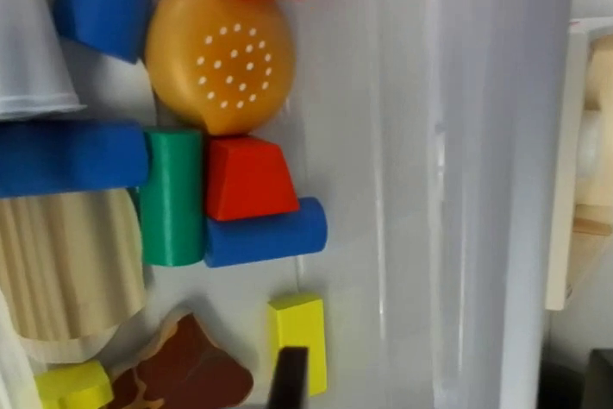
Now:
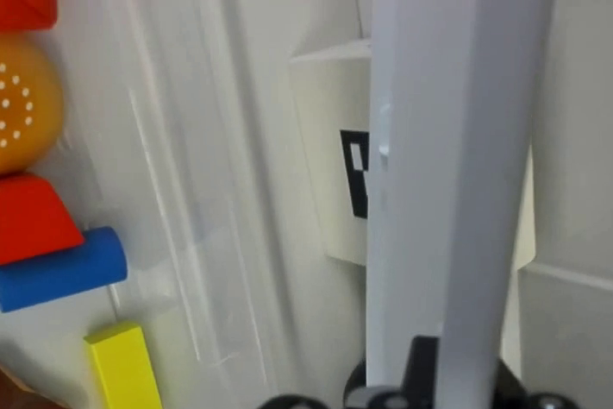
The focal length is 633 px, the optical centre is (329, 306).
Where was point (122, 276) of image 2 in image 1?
[320, 247]
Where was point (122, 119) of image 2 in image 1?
[339, 93]
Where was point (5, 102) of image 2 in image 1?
[249, 65]
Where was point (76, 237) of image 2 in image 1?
[292, 203]
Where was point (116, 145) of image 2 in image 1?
[329, 118]
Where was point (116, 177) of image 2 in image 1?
[324, 150]
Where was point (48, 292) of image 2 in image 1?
[254, 254]
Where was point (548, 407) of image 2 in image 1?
on the gripper
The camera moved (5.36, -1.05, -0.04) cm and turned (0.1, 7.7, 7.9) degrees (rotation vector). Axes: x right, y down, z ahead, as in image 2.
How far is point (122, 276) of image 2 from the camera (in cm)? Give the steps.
In image 1: (320, 247)
Lens distortion: small
With the camera's turn undone = (320, 247) rotated by (-0.1, -7.7, -7.9) degrees = (226, 255)
Disparity in x = 226 - 122 = 104 px
Pixels from centre = 226 - 329 = -103 px
Depth = (focal length * move right - pixels from centre * move ahead) / disparity = (633 * 5.36 - (-103) * (-0.04)) / 104 = (3392.88 - 4.12) / 104 = 3388.76 / 104 = 32.6 cm
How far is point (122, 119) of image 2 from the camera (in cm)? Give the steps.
In image 1: (339, 93)
Lens distortion: small
With the camera's turn undone = (339, 93) rotated by (-0.1, -7.7, -7.9) degrees = (224, 99)
Disparity in x = 224 - 122 = 102 px
Pixels from centre = 224 - 329 = -105 px
Depth = (focal length * move right - pixels from centre * move ahead) / disparity = (633 * 5.36 - (-105) * (-0.04)) / 102 = (3392.88 - 4.2) / 102 = 3388.68 / 102 = 33.2 cm
